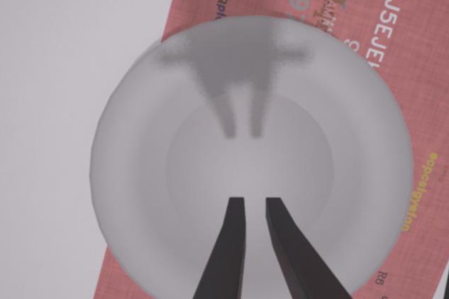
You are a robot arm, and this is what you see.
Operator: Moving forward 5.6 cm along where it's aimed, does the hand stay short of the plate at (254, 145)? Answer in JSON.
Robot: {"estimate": true}
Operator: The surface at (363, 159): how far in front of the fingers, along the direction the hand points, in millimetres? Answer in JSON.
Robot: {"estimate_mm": 68}
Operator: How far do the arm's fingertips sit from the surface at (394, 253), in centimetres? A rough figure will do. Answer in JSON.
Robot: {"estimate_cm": 17}
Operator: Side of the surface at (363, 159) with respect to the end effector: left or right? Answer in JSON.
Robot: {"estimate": "right"}
